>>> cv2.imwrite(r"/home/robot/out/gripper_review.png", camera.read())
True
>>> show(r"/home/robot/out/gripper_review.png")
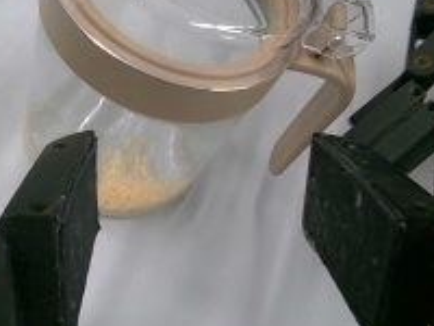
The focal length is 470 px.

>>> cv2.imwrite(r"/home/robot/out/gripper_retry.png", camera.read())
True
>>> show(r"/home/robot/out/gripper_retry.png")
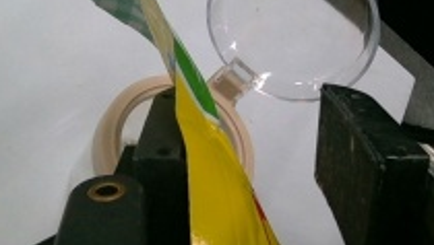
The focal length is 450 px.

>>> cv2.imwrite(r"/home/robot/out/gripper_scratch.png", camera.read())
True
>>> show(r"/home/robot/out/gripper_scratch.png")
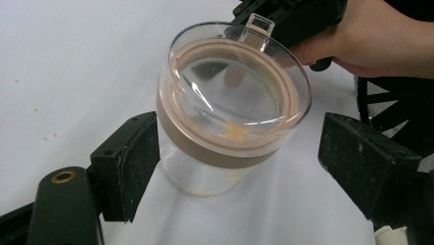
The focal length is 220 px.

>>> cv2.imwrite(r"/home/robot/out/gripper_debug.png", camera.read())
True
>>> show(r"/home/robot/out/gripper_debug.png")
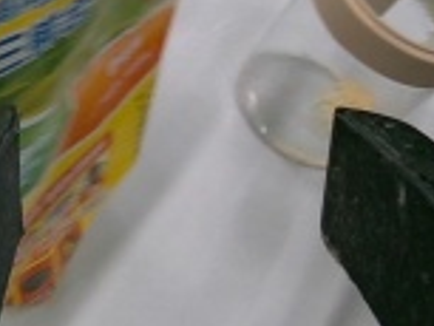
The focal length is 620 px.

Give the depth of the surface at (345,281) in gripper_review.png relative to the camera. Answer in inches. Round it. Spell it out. four inches
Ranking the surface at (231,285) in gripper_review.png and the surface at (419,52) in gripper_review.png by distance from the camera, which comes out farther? the surface at (231,285) in gripper_review.png
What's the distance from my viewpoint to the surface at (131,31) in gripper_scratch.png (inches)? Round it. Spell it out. ten inches
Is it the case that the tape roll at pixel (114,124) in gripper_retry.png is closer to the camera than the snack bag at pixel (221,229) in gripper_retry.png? no
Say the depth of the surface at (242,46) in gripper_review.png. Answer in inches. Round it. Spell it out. five inches
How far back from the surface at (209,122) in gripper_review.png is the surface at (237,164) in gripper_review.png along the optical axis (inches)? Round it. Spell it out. three inches
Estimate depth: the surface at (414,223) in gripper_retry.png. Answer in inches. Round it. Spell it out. three inches
